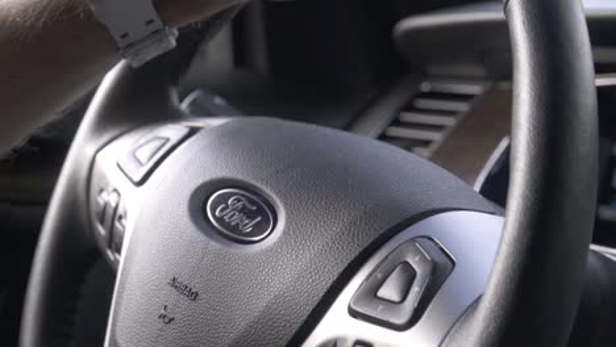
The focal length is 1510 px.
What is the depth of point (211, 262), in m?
1.035
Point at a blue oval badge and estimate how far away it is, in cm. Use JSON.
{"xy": [241, 214], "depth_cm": 105.9}
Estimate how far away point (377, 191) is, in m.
1.019
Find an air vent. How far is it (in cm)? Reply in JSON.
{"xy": [431, 116], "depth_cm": 153.3}
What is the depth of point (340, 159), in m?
1.063
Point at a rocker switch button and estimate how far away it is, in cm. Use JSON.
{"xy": [398, 284], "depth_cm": 94.0}
